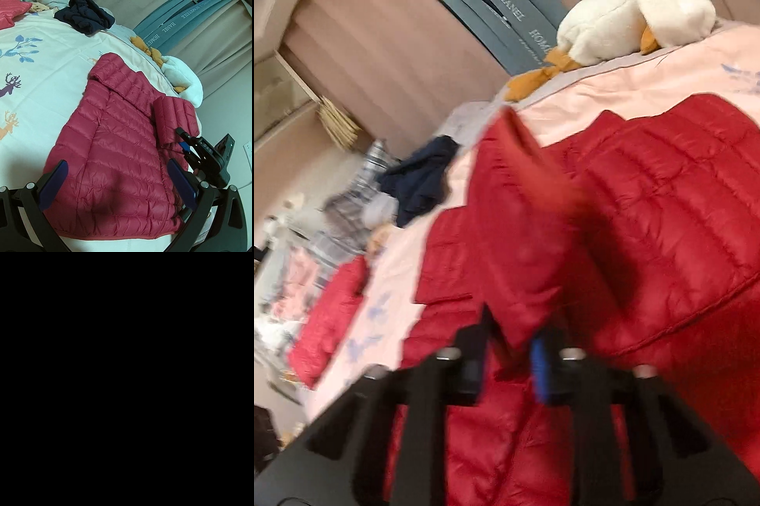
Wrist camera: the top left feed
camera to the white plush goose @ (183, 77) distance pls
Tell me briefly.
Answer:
Seen from the camera, the white plush goose @ (183, 77) lies at a depth of 73.9 centimeters.
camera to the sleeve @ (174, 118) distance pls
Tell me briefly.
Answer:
Seen from the camera, the sleeve @ (174, 118) lies at a depth of 29.1 centimeters.
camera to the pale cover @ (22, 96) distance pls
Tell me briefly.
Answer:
Seen from the camera, the pale cover @ (22, 96) lies at a depth of 13.7 centimeters.
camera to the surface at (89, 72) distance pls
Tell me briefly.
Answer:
Seen from the camera, the surface at (89, 72) lies at a depth of 29.9 centimeters.
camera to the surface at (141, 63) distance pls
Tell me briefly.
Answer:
Seen from the camera, the surface at (141, 63) lies at a depth of 58.7 centimeters.
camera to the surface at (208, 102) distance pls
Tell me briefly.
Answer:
Seen from the camera, the surface at (208, 102) lies at a depth of 134.2 centimeters.
